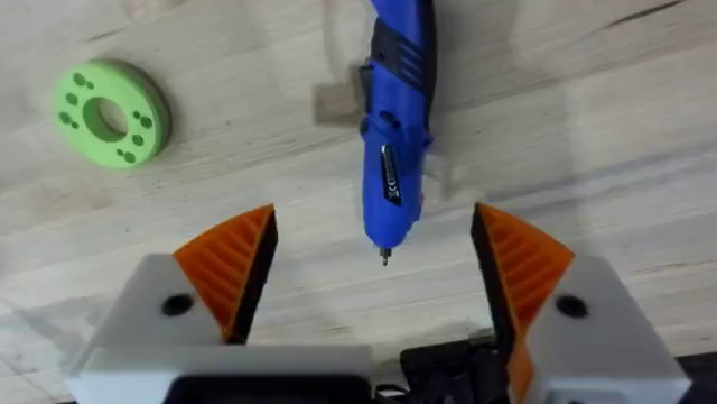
Depth-wise, pixel (688, 331) exceeds pixel (531, 90) by 8.8 cm.
